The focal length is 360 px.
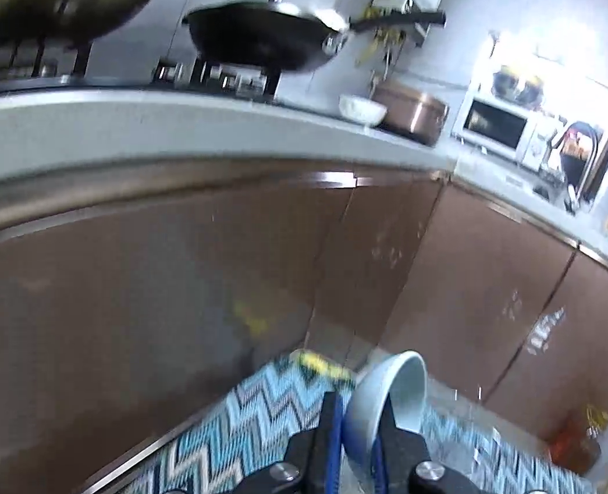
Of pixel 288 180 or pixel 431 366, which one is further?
pixel 431 366

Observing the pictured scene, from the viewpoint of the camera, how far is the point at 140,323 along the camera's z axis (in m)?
0.302

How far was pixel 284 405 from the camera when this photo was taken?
1.439 feet

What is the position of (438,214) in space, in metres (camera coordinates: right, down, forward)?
(0.415, -0.111, 1.059)

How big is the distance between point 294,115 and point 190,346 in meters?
0.271

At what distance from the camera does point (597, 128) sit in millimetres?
1120

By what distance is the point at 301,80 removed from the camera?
46.02 inches

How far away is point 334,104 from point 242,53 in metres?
0.843

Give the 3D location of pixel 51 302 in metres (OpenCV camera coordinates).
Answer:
(-0.188, 0.030, 0.213)

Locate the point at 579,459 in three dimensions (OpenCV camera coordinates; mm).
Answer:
(868, 650, 730)

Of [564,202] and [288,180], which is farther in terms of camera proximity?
[564,202]

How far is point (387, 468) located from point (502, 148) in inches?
62.88

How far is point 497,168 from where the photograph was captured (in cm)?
138.8

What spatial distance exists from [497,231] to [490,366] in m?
0.457

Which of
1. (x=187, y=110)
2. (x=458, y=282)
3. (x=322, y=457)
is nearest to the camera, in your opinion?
(x=322, y=457)

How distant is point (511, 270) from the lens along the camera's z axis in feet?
3.105

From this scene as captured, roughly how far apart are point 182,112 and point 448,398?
4.106 ft

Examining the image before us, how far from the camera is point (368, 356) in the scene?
3.936 ft

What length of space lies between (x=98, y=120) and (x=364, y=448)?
23.0 centimetres

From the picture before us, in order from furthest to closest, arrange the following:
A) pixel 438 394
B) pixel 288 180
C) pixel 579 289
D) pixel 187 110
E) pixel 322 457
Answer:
pixel 438 394, pixel 579 289, pixel 288 180, pixel 187 110, pixel 322 457

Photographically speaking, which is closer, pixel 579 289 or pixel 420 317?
pixel 579 289

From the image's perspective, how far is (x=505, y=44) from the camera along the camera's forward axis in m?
1.285

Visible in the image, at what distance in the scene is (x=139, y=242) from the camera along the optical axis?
0.270 m
